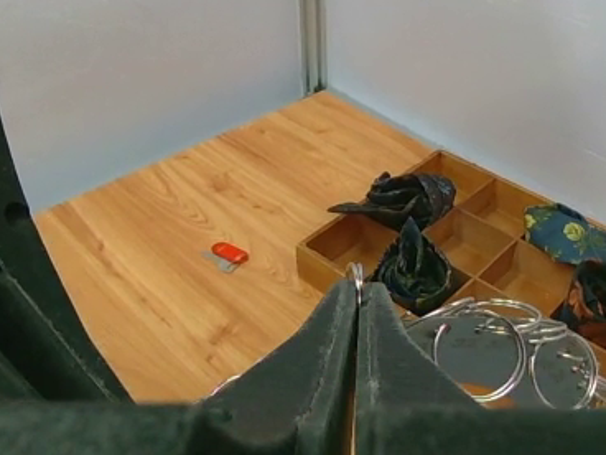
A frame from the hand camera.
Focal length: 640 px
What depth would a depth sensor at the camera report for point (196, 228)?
80.6 centimeters
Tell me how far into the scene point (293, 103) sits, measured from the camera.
103.5 centimeters
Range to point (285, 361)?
9.7 centimeters
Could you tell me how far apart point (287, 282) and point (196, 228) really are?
15.0 centimeters
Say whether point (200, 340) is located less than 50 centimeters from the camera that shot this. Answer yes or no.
no
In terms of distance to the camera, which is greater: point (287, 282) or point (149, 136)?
point (149, 136)
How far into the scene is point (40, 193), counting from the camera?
90.5 centimeters
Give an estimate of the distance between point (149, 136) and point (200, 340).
40.1 centimeters
